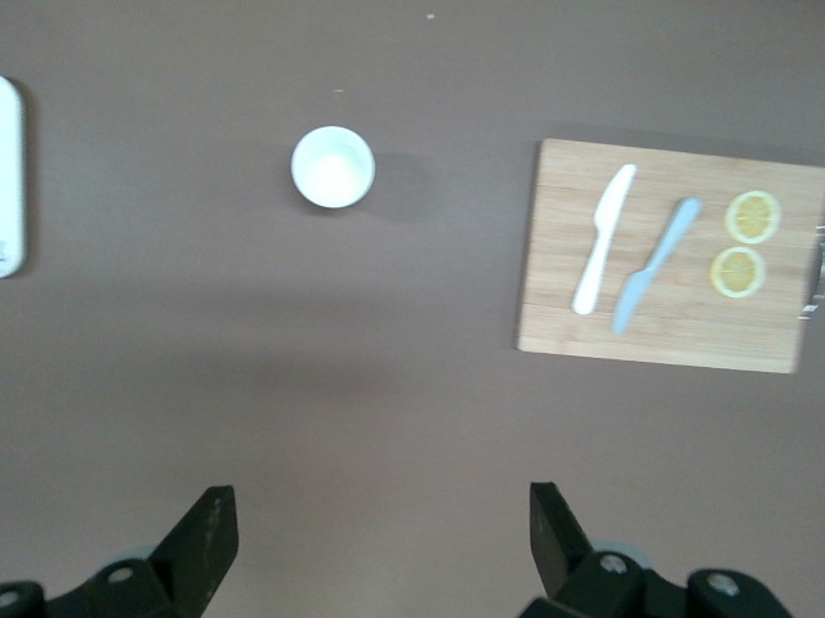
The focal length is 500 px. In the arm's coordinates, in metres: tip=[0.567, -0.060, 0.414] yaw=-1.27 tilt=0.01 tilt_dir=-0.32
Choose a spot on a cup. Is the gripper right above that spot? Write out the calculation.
Cup: at (333, 161)
Where the gripper would land: (401, 322)
Error right in the picture ≈ -0.069 m
Error up in the picture ≈ 0.176 m
Picture right, in the arm's axes = (cos(yaw), sin(yaw)) = (cos(-1.27), sin(-1.27)) = (0.296, -0.955)
Picture up, in the arm's axes = (-sin(yaw), cos(yaw)) = (0.955, 0.296)
Move = error right × picture right + error up × picture up = -0.069 × (0.296, -0.955) + 0.176 × (0.955, 0.296) = (0.148, 0.118) m
Target = tip + move = (0.567, -0.060) + (0.148, 0.118) = (0.715, 0.058) m
Distance to move = √(0.148² + 0.118²) = 0.189 m
Lined up (within 0.02 m)? 0.189 ≥ 0.02, so no
